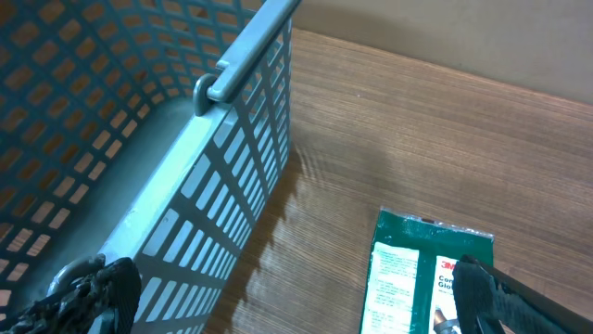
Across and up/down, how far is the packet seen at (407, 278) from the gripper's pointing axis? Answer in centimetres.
Right by 12.8 centimetres, down by 19.6 centimetres
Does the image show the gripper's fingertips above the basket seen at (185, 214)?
No
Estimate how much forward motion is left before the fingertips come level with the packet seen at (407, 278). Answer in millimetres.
185 millimetres
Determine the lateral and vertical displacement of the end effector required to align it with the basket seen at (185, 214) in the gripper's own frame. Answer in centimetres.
Left by 6.6 centimetres, down by 3.3 centimetres
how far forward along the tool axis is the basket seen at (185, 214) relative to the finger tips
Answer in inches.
3.1 inches
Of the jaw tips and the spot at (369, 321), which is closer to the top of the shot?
The jaw tips
